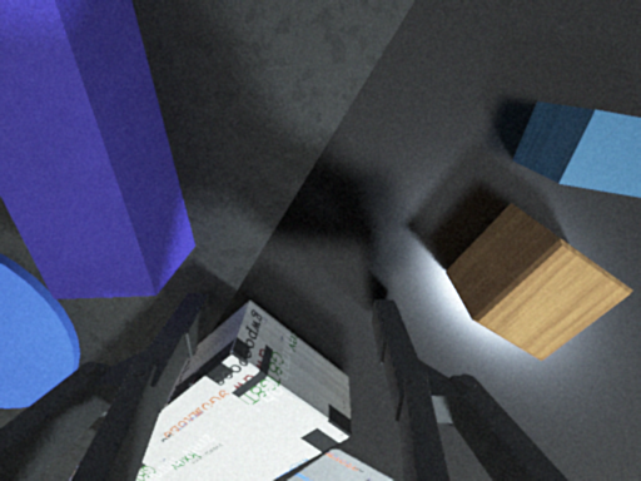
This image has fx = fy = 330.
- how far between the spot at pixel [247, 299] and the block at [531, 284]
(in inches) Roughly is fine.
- 4 inches.
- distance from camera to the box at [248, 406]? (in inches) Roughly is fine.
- 5 inches.
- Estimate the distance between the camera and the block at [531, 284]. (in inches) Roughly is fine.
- 4 inches.
